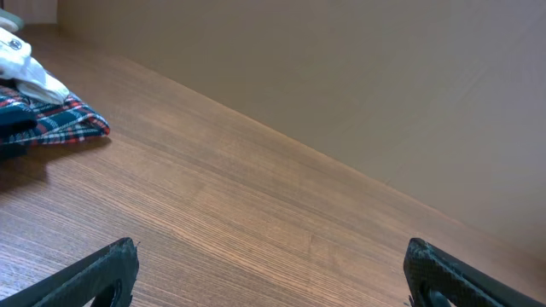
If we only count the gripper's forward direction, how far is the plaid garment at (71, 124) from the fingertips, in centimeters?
The axial distance from the jaws to the plaid garment at (71, 124) is 22.8 centimeters.
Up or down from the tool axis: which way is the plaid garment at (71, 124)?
In the end effector's frame, the vertical direction toward the plaid garment at (71, 124) is down.
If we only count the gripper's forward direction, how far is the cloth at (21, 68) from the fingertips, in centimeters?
The axial distance from the jaws to the cloth at (21, 68) is 20.5 centimeters.
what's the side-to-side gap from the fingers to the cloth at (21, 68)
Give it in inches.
To be in line with the cloth at (21, 68), the fingertips should slide 9.6 inches left.
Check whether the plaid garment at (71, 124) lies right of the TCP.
No
